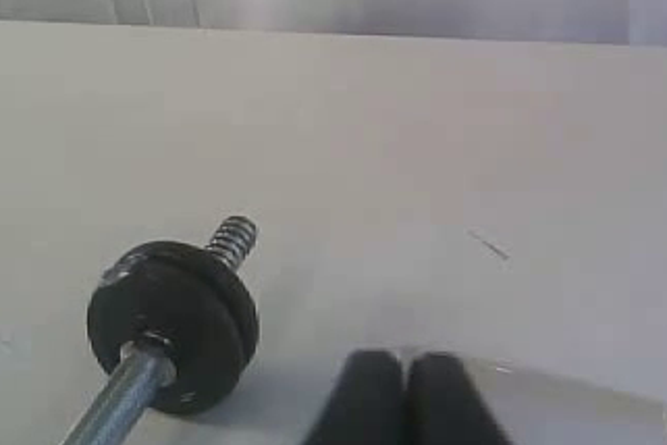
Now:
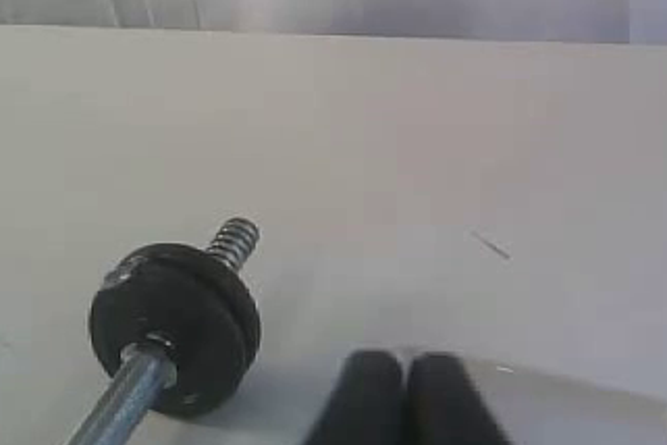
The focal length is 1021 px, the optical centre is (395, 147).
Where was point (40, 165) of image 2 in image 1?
[39, 162]
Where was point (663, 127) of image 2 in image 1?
[662, 129]
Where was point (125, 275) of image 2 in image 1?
[123, 273]
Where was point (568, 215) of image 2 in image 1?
[567, 215]
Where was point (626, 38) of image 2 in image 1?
[626, 39]
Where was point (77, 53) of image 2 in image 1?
[77, 50]
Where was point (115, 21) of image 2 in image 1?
[114, 19]
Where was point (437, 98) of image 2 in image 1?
[436, 98]
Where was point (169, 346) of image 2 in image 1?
[167, 344]
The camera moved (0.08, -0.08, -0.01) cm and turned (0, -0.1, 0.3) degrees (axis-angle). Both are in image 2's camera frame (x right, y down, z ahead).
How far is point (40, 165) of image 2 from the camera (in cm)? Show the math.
Same point in image 1: (39, 162)
Lens distortion: small
With the camera's turn undone = (39, 162) rotated by (0, 0.1, -0.3) degrees = (41, 164)
Parallax in x = 41 − 40 = 1 px, too small to triangulate
Depth ≈ 80.0 cm
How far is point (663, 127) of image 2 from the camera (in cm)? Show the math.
Same point in image 1: (662, 129)
Lens distortion: small
With the camera's turn undone = (662, 129) rotated by (0, 0.1, -0.3) degrees = (664, 128)
Parallax in x = 664 − 663 = 1 px, too small to triangulate
Depth ≈ 79.5 cm
